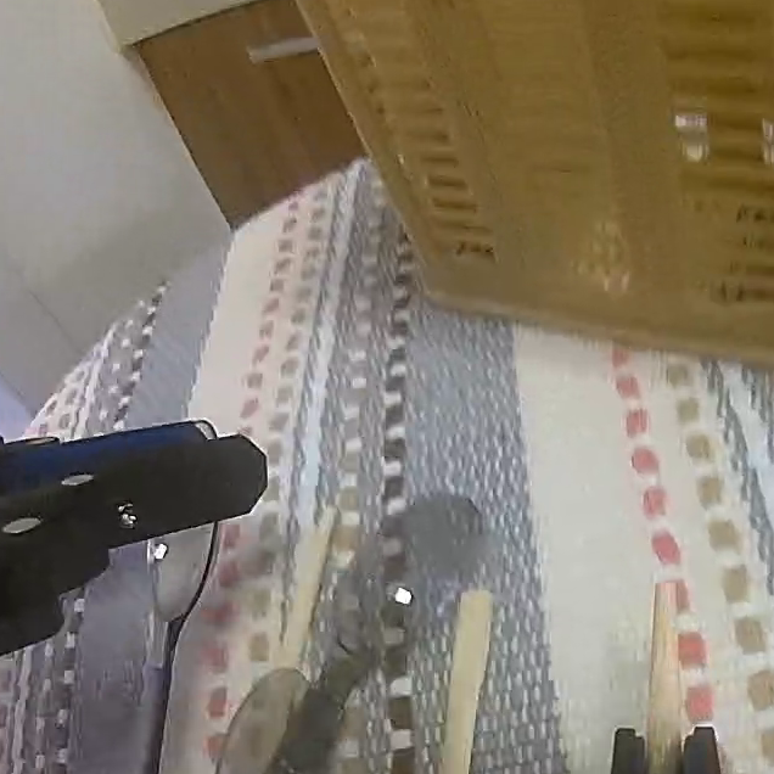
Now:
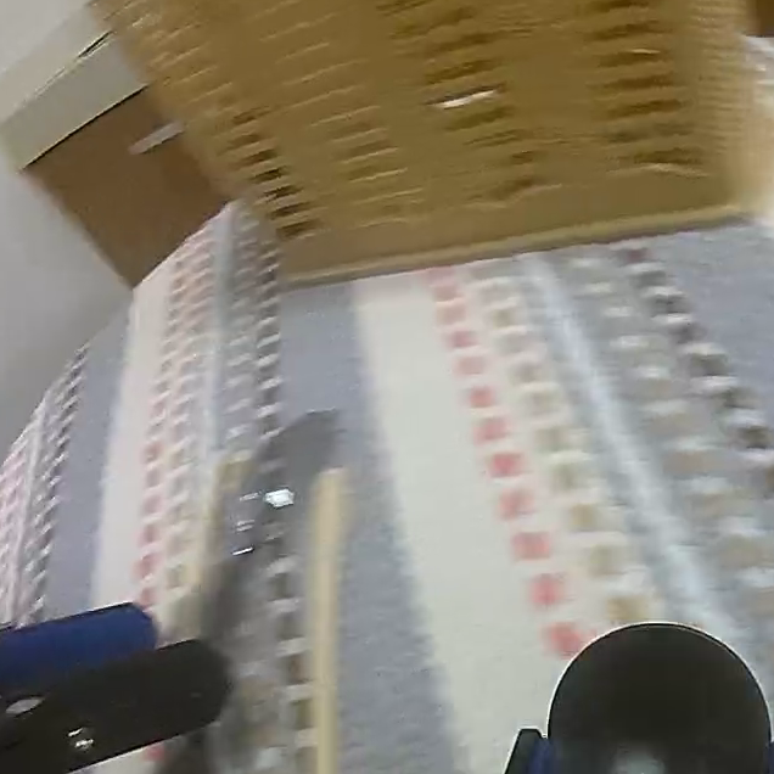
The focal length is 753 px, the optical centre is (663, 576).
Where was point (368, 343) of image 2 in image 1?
[525, 421]
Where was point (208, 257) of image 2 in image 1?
[327, 225]
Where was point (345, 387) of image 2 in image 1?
[493, 471]
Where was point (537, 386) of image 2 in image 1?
[732, 553]
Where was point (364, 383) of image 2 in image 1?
[517, 475]
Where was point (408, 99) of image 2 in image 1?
[651, 161]
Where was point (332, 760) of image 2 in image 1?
out of view
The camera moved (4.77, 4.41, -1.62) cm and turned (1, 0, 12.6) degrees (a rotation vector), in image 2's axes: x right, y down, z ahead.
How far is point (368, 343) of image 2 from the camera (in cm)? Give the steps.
Match in image 1: (525, 421)
Lens distortion: too large to triangulate
Depth ≈ 21.6 cm
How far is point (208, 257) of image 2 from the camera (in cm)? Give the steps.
Match in image 1: (327, 225)
Lens distortion: too large to triangulate
Depth ≈ 28.1 cm
